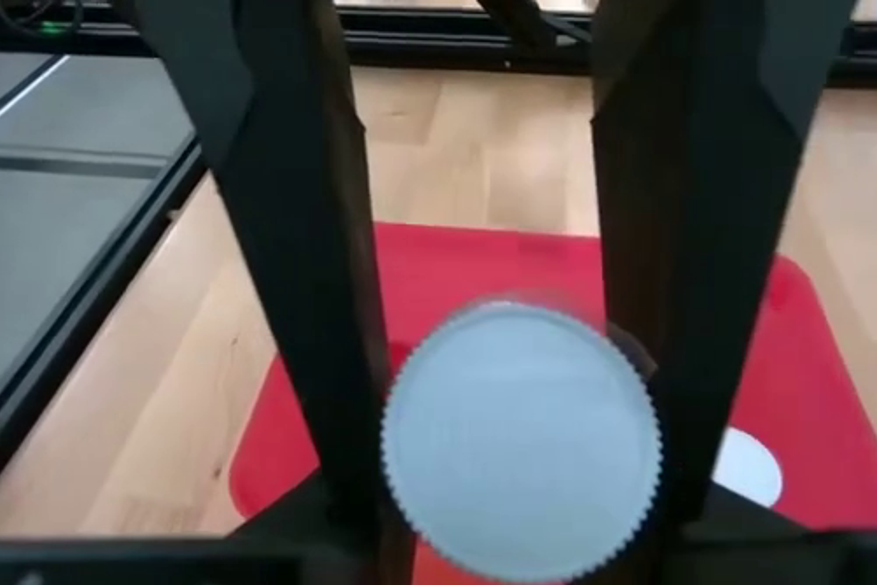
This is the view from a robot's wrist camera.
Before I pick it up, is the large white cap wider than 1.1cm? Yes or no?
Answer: yes
